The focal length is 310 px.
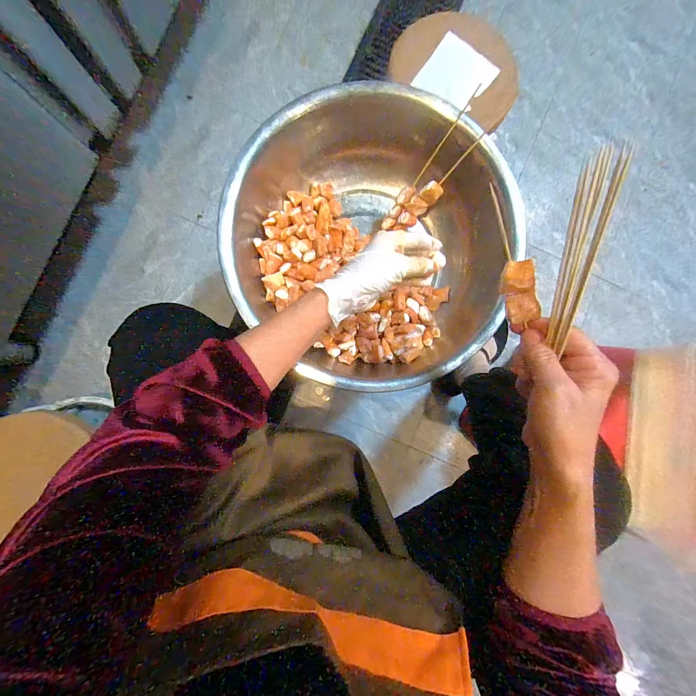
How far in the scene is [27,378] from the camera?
0.602m

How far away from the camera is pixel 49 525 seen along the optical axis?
0.182m

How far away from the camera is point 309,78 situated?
0.778 meters

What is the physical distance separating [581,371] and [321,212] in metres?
0.398

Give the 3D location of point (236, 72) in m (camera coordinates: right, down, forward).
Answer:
(-0.269, -0.668, 0.748)

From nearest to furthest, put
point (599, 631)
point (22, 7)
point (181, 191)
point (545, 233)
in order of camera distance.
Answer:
point (599, 631) < point (22, 7) < point (181, 191) < point (545, 233)

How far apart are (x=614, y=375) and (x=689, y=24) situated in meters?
1.405

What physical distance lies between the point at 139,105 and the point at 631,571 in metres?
1.698

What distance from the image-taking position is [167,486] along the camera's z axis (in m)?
0.271

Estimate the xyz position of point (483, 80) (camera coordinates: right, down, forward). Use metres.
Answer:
(0.264, -0.521, 0.603)

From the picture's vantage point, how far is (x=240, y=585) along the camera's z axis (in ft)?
0.806

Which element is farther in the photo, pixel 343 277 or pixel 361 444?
pixel 361 444

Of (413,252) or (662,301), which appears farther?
(662,301)

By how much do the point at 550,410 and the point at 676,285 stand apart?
3.076ft

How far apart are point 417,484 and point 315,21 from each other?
1.136 metres

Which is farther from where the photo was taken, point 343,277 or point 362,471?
point 362,471

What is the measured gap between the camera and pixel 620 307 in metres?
0.795

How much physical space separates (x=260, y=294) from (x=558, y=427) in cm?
39.3

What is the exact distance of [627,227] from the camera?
0.806m

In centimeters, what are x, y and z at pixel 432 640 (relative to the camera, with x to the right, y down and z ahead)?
(7.2, 24.9, 26.3)

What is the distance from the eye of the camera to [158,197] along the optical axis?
0.707 m

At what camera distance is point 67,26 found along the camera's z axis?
466 millimetres

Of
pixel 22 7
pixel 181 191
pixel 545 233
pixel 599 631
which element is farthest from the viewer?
pixel 545 233
